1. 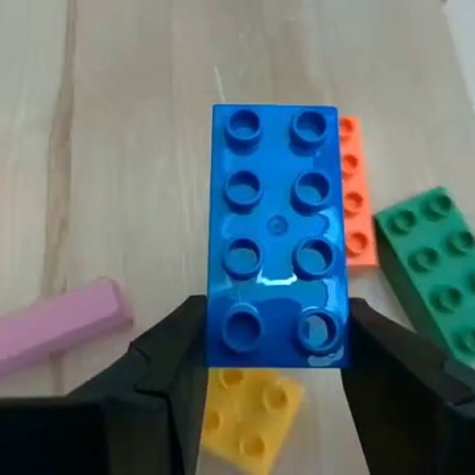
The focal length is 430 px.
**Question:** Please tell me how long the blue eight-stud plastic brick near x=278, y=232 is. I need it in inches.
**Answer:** 2.5 inches.

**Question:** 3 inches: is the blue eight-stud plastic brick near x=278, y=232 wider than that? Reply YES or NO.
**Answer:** NO.

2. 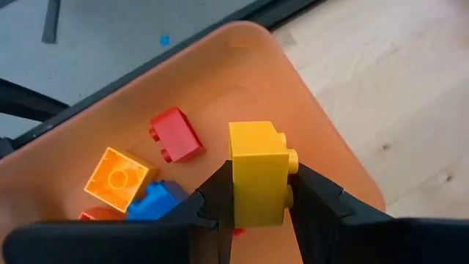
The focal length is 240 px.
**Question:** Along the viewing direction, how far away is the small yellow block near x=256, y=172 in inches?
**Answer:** 3.3 inches.

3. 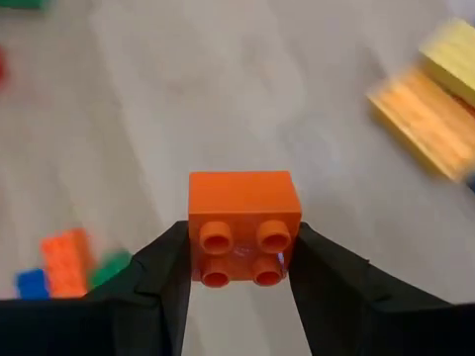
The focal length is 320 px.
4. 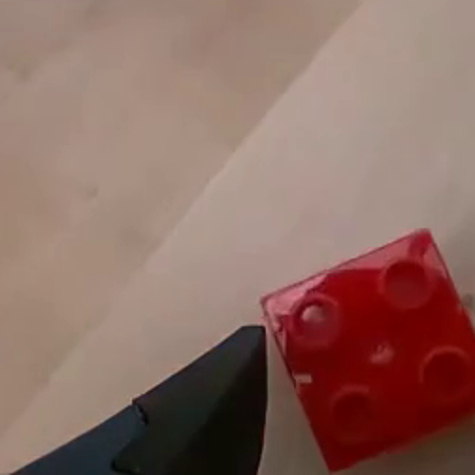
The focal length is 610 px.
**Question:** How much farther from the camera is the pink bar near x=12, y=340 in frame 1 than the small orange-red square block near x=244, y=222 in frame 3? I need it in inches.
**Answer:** 2.1 inches.

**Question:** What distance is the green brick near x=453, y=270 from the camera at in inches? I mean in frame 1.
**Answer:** 6.2 inches.

